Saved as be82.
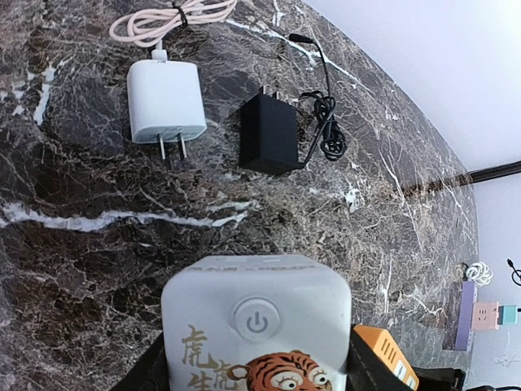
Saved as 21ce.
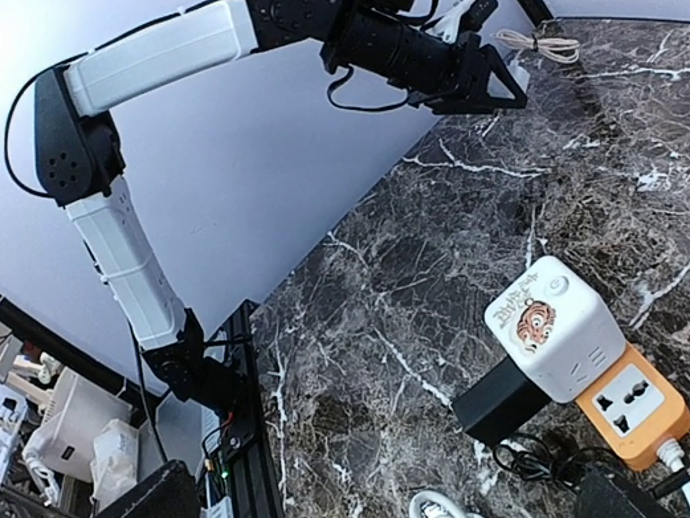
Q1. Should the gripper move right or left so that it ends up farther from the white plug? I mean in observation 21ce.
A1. left

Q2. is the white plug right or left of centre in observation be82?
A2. left

